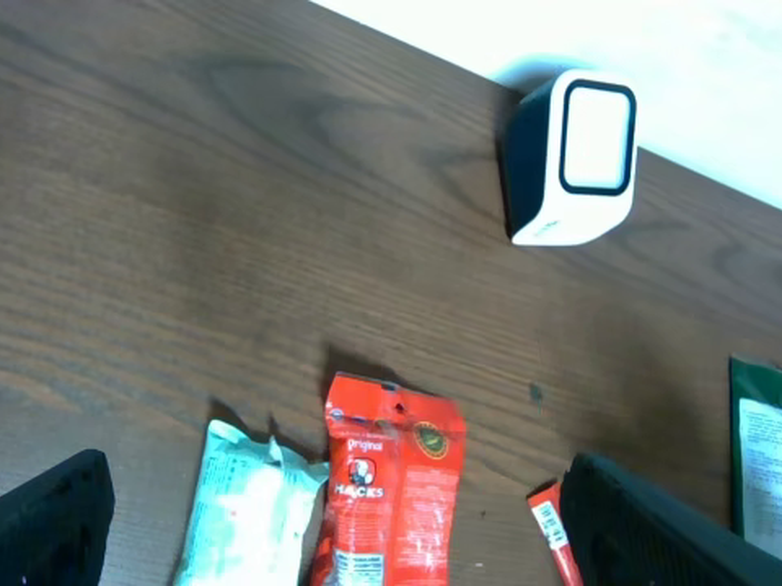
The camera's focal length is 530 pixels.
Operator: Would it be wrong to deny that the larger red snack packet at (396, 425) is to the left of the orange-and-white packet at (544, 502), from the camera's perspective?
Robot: Yes.
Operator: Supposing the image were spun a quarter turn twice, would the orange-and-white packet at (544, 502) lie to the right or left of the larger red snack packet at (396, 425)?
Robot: Left.
